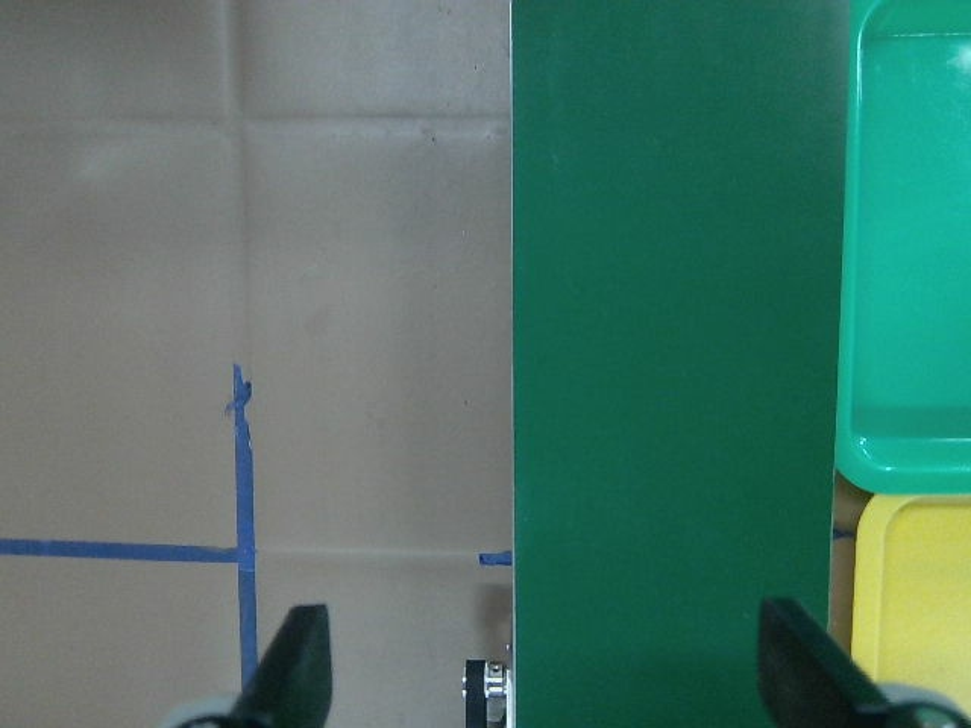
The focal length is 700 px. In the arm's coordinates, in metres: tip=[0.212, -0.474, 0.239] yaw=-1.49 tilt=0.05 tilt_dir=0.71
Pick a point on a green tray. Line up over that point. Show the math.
Green tray: pixel (905, 334)
Spot straight below the gripper: (527, 471)
Gap right in the picture ≈ 0.208 m
Gap up in the picture ≈ 0.059 m
Picture right, in the arm's axes = (cos(yaw), sin(yaw)) = (cos(-1.49), sin(-1.49)) = (0.081, -0.997)
Picture up, in the arm's axes = (-sin(yaw), cos(yaw)) = (0.997, 0.081)
Move = gap right × picture right + gap up × picture up = 0.208 × (0.081, -0.997) + 0.059 × (0.997, 0.081) = (0.076, -0.203) m
New position = tip + move = (0.212, -0.474) + (0.076, -0.203) = (0.288, -0.677) m
Distance to move = √(0.076² + (-0.203)²) = 0.217 m
Lined up before moving (within 0.02 m)? 0.217 ≥ 0.02, so no
